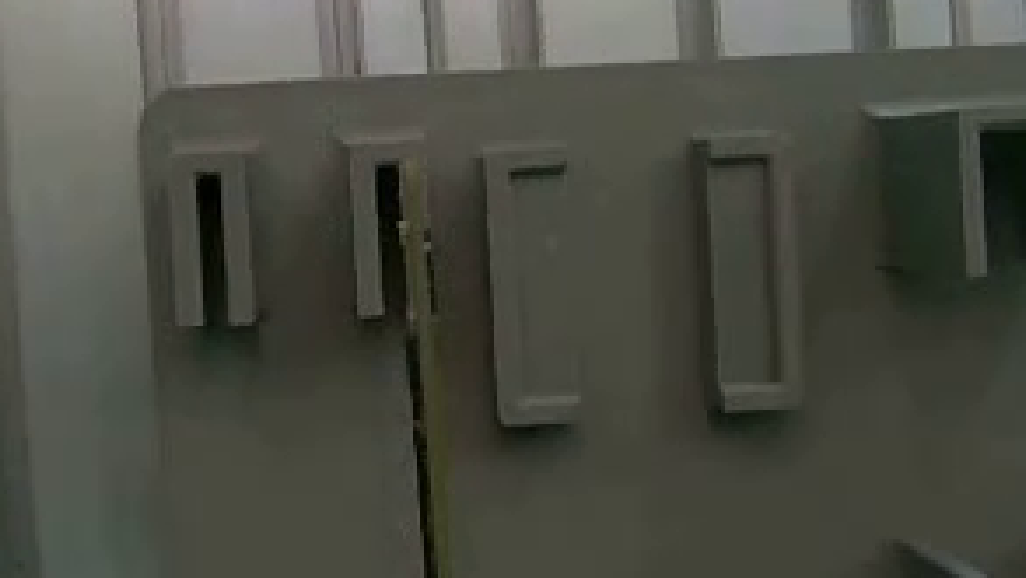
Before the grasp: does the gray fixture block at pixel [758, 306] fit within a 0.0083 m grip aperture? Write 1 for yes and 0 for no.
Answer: 0
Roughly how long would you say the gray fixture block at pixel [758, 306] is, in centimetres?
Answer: I'd put the gray fixture block at pixel [758, 306] at 5.8 cm.
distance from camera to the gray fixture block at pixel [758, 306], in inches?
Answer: I'd estimate 11.5 in.
